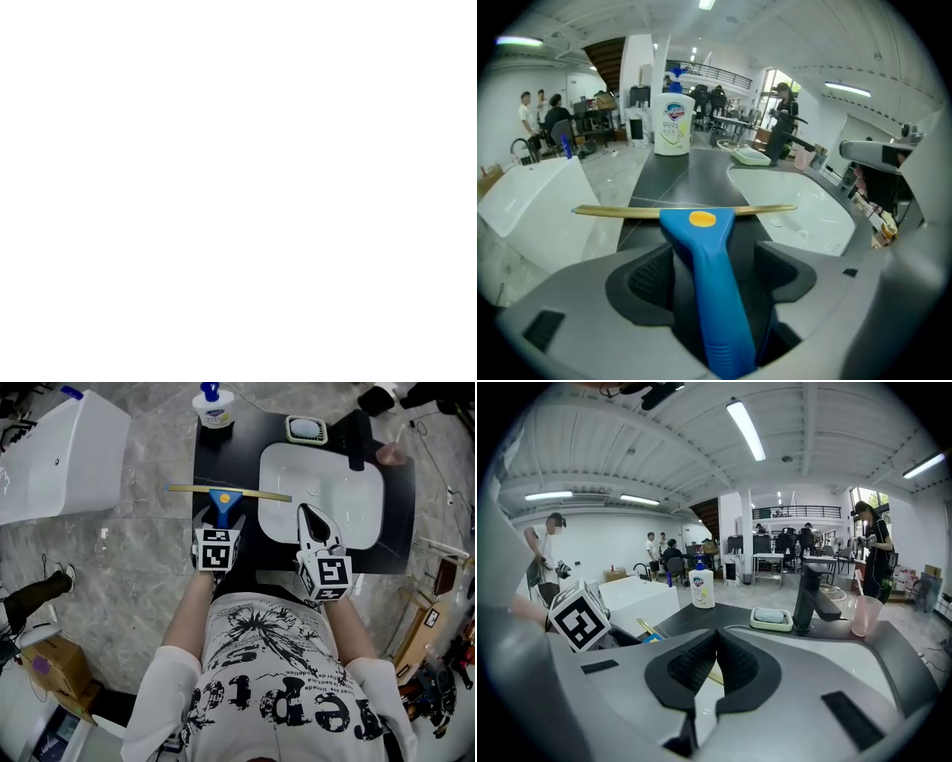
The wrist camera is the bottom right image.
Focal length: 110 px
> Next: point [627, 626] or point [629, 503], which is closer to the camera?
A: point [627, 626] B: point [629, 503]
A: point [627, 626]
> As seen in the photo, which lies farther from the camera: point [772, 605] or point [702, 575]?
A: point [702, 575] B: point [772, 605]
B: point [772, 605]
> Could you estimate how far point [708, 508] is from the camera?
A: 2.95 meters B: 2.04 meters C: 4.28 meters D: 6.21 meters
C: 4.28 meters
